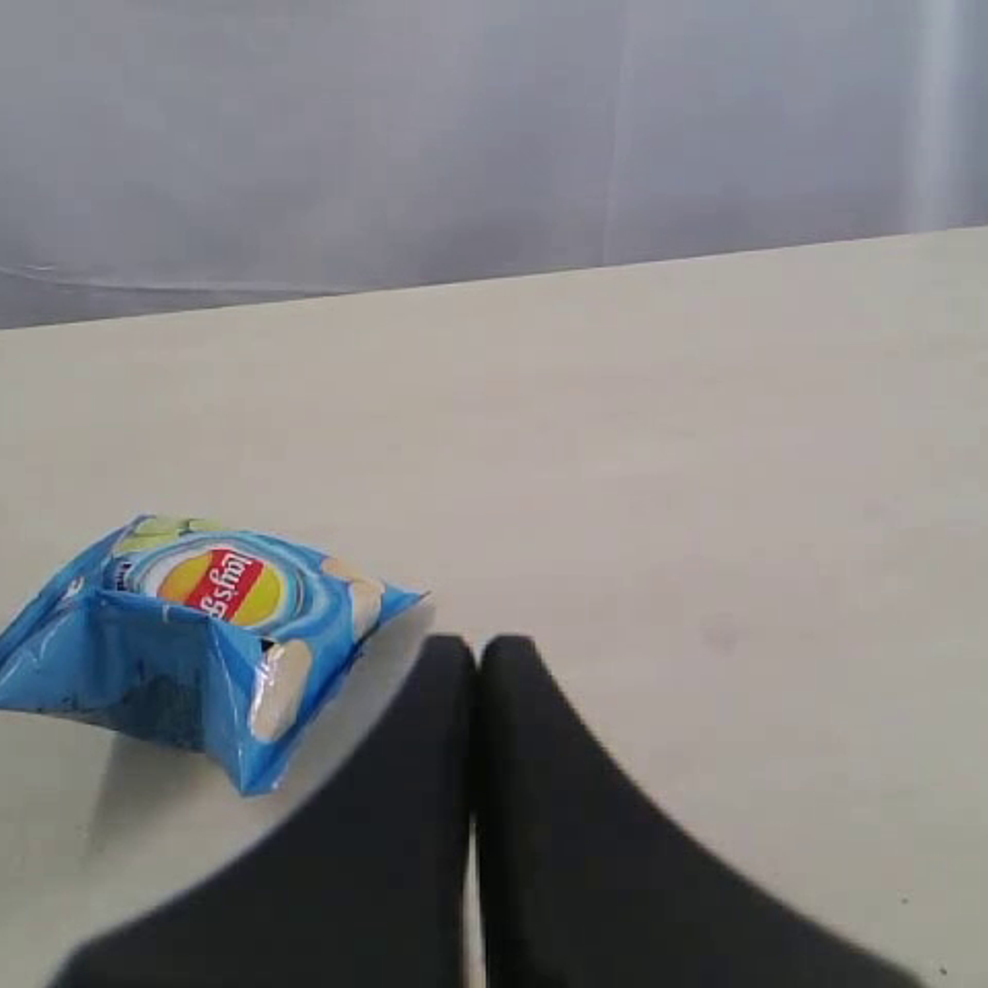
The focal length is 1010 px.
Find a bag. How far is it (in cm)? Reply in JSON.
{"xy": [188, 628], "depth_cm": 30.8}
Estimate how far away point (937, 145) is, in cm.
74.1
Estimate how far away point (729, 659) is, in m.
0.360
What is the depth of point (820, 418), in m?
0.482
